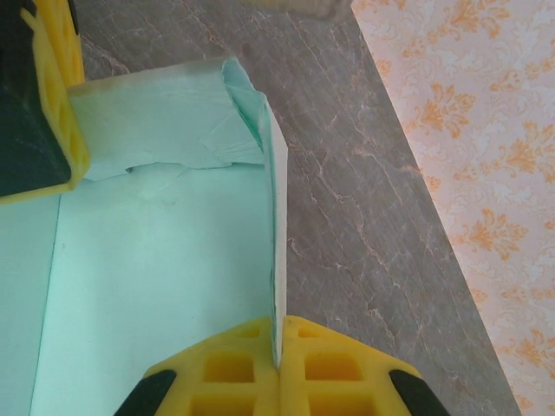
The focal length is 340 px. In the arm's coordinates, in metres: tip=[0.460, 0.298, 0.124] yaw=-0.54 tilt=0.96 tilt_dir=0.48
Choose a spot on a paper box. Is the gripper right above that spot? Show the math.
Paper box: at (137, 264)
Where the gripper would land: (219, 329)
Gap right in the picture ≈ -0.026 m
Gap up in the picture ≈ 0.023 m
Picture right, in the arm's axes = (cos(yaw), sin(yaw)) = (cos(-0.54), sin(-0.54)) = (0.858, -0.514)
Picture up, in the arm's axes = (-sin(yaw), cos(yaw)) = (0.514, 0.858)
Move = gap right × picture right + gap up × picture up = -0.026 × (0.858, -0.514) + 0.023 × (0.514, 0.858) = (-0.010, 0.033) m
Goal = tip + move = (0.460, 0.298) + (-0.010, 0.033) = (0.450, 0.331) m
Distance to move = √((-0.010)² + 0.033²) = 0.034 m
Lined up (within 0.02 m)? 0.034 ≥ 0.02, so no
